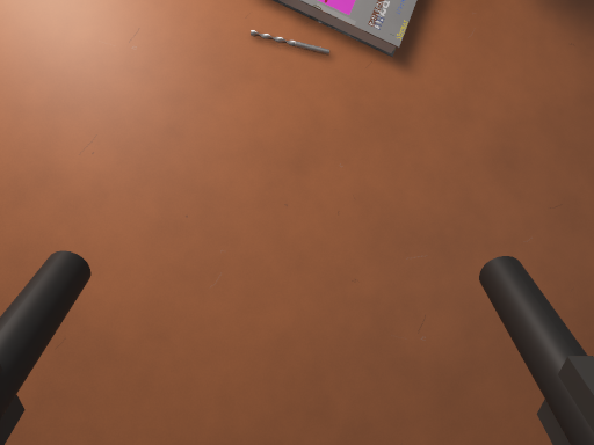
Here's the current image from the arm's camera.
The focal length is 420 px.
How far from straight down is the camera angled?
Approximately 15 degrees
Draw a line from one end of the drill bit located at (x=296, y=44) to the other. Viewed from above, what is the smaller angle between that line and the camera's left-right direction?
Approximately 9 degrees
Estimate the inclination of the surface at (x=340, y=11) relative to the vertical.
Approximately 89 degrees
